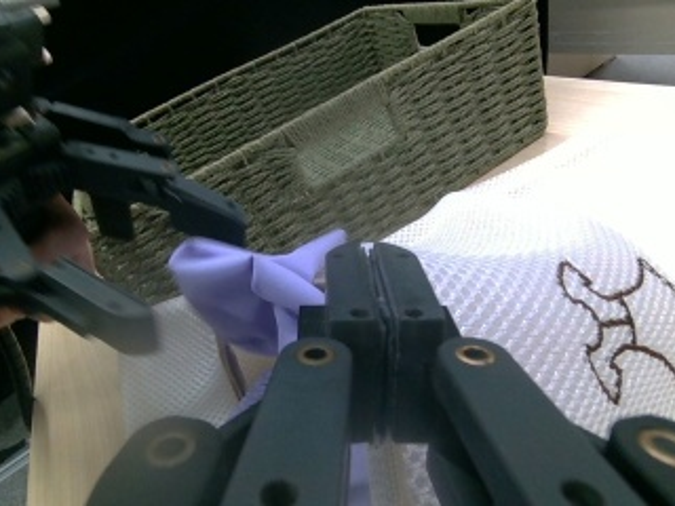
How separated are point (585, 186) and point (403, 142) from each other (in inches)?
5.40

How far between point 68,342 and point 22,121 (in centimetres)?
28.5

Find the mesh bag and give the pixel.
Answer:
(564,211)

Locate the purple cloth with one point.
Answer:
(241, 281)

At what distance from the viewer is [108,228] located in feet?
0.770

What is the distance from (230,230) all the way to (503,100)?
11.30 inches

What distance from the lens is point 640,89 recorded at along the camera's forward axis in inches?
16.80

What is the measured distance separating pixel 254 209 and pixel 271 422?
270mm

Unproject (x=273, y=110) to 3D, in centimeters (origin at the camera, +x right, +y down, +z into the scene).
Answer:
(-7.8, -17.1, 54.9)

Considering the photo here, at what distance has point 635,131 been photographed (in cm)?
37.4

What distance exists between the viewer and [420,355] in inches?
3.09

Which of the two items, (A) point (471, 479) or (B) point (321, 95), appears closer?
(A) point (471, 479)

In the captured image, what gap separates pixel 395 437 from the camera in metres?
0.081

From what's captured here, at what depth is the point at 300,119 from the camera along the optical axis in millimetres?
310

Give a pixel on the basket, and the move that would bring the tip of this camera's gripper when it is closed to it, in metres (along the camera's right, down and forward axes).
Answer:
[355, 108], offset (0.006, -0.108, 0.211)

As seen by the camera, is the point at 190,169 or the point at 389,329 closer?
the point at 389,329

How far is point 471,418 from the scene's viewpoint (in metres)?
0.059

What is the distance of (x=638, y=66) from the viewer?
56.94 inches

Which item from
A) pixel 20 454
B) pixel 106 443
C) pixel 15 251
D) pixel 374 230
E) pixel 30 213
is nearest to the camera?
pixel 15 251

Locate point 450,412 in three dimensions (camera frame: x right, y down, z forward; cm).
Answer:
(1.6, 2.3, 6.6)
